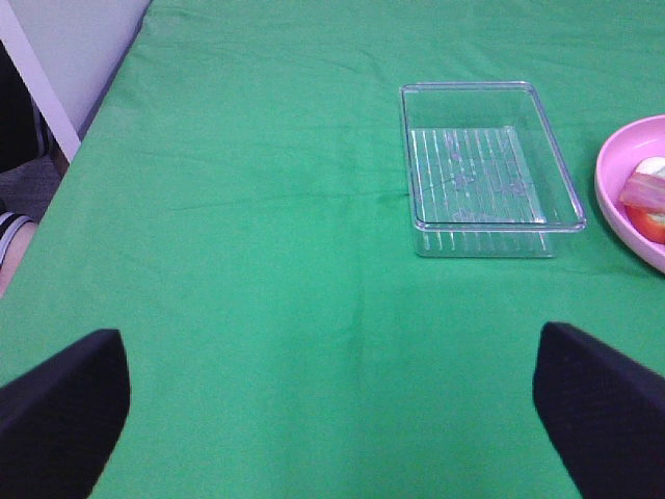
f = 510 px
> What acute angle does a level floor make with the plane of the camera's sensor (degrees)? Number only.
37
